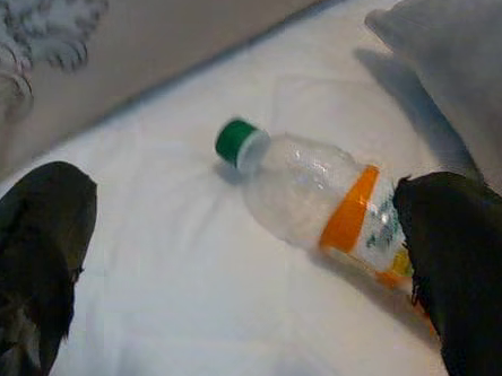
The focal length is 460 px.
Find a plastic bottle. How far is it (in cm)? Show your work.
Pixel: (314, 190)
Edges: (297, 246), (340, 149)
Size in the image = √((340 - 297)² + (246 - 149)²) = 106 px
Physical size ≈ 6.8 cm
Depth = focal length · physical size / size in the image = 460 · 6.8 / 106 = 29.5 cm
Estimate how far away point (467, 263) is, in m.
0.077
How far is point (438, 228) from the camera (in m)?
0.086
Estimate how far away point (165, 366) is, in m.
0.257
